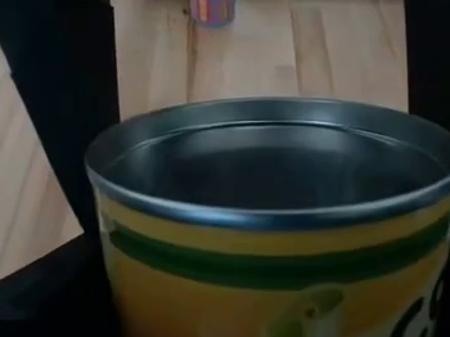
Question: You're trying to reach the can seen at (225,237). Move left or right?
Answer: left

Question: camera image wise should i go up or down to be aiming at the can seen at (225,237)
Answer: up

